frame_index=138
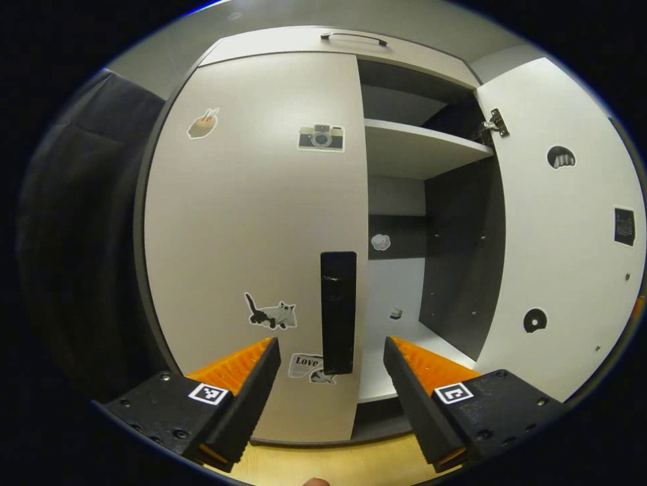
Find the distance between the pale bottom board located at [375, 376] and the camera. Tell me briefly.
Close to 11.5 in.

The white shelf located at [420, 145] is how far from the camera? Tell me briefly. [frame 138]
10.7 in.

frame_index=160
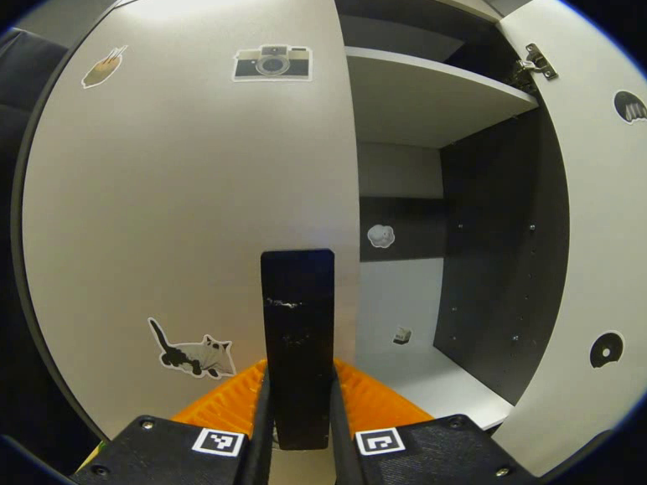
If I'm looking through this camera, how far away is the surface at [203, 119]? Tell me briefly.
Depth: 5.1 in.

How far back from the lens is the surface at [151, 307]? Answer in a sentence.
The depth is 5.3 in.

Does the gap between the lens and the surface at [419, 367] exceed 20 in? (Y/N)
N

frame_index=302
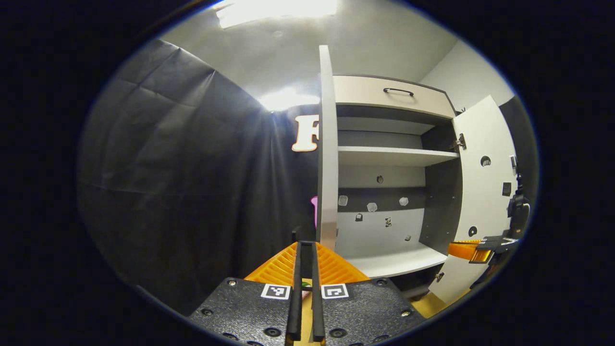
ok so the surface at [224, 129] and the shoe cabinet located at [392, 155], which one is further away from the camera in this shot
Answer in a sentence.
The surface at [224, 129] is the more distant one.

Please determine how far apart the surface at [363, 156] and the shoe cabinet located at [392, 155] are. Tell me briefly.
Close to 3.5 in.

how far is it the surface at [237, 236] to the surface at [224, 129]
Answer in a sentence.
I'd say 22.6 in.

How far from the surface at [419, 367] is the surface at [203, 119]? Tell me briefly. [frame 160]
About 19.0 in.

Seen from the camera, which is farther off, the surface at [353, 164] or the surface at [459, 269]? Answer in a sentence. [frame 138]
The surface at [459, 269] is more distant.

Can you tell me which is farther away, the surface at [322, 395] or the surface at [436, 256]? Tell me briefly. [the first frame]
The surface at [436, 256].

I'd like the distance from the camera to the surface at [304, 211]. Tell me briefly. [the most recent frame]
Somewhere near 34.6 in.

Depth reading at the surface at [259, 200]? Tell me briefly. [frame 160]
Somewhere near 5.5 in.

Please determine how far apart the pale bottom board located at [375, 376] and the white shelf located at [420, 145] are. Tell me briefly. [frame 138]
approx 17.1 in

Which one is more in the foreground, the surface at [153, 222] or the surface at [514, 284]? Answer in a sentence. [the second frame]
It's the surface at [153, 222].

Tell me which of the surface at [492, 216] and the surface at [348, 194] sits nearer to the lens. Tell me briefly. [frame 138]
The surface at [348, 194], it seems.

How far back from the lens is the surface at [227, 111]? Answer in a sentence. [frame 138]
It's 7.2 in away.

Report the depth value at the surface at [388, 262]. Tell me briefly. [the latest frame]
Roughly 17.6 in from the viewpoint.

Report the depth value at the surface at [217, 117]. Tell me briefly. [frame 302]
Looks like 22.7 in.

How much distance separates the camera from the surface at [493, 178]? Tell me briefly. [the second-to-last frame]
Somewhere near 12.4 in.

